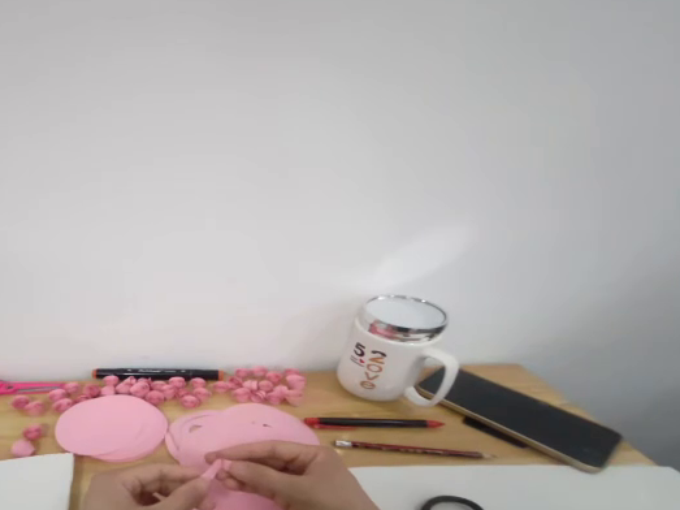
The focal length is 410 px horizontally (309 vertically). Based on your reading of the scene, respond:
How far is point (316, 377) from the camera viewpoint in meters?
0.478

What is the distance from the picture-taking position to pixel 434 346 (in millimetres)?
440

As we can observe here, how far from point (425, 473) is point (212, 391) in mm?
213

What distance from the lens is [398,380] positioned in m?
0.449

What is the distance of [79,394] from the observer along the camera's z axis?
14.08 inches

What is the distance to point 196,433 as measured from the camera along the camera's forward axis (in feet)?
1.169

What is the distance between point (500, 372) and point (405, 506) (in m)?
0.287

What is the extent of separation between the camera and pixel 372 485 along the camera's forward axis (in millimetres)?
345

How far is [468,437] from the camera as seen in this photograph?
0.442m

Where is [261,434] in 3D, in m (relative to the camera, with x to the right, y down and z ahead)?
(-0.068, 0.230, 0.377)

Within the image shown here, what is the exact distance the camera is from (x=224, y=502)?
0.291 meters

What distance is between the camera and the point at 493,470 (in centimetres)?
39.4

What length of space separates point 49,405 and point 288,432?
0.249 metres

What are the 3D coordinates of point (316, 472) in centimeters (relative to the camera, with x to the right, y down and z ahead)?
(-1.1, 20.3, 28.0)

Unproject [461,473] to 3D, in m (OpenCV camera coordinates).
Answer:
(0.102, 0.249, 0.382)
